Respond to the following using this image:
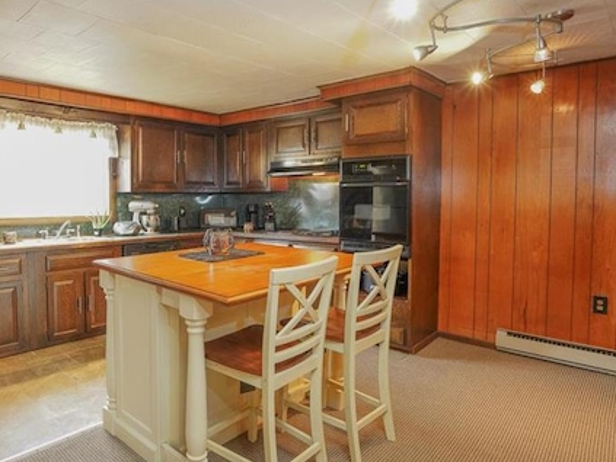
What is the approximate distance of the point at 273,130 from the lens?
15.6 feet

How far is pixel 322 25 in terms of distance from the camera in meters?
2.46

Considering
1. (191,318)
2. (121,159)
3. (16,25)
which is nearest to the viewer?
(191,318)

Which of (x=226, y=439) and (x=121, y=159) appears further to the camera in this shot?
(x=121, y=159)

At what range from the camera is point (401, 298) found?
3.73 meters

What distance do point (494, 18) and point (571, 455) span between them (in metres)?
2.27

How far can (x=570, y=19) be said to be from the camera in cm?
258

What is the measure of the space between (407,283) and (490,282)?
76cm

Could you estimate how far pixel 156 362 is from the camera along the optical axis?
2021 millimetres

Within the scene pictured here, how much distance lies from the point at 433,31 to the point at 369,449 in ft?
7.29

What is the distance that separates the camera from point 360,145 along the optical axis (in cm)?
385

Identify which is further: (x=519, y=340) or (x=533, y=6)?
(x=519, y=340)

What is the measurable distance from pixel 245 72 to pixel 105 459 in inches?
107

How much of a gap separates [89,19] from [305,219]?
10.6 ft

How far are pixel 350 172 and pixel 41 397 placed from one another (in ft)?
9.49

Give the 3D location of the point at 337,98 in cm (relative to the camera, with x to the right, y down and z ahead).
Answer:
(24, -117, 387)

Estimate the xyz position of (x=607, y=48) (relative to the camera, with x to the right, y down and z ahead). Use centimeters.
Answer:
(194, -121, 313)

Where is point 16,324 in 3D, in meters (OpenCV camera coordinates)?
(-2.34, 0.75, 3.26)

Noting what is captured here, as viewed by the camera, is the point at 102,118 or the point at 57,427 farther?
the point at 102,118

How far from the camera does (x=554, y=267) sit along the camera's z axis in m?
3.69

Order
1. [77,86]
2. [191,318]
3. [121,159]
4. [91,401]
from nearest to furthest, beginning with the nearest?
[191,318], [91,401], [77,86], [121,159]

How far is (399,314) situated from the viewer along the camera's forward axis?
12.2 feet

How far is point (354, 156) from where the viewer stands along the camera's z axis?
3889 millimetres
